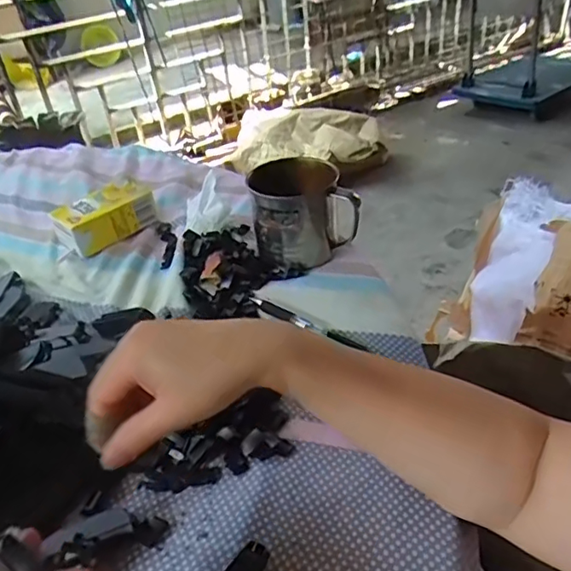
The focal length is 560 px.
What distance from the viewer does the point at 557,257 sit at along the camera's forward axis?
82.1 centimetres

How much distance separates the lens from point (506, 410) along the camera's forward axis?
0.360m

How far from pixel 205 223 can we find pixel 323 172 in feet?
0.473

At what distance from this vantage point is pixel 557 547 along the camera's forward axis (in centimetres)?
32.1

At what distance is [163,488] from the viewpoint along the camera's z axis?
1.263 feet

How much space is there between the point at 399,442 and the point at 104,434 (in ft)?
0.582

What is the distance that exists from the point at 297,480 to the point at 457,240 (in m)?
1.885

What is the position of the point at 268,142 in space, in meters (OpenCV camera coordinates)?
(-0.079, -0.647, 2.517)

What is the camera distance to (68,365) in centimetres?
43.1

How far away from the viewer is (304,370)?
12.63 inches

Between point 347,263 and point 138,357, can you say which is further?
point 347,263

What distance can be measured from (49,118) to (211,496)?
2470 millimetres

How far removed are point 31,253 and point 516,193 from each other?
98.7 centimetres

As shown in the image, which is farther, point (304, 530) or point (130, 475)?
point (130, 475)

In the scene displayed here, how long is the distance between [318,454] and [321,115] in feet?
7.950

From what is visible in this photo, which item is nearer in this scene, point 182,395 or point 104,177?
point 182,395

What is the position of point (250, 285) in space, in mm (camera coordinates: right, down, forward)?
(-36, 0, 565)

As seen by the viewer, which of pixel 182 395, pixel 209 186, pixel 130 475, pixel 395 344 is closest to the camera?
pixel 182 395

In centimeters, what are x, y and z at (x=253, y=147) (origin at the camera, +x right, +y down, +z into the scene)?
(-14.5, -62.8, 251.9)

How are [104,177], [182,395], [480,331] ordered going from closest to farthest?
[182,395]
[104,177]
[480,331]

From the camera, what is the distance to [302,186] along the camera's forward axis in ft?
1.917

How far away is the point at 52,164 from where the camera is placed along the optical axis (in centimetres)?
87.0

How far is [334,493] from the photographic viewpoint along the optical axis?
0.373 metres
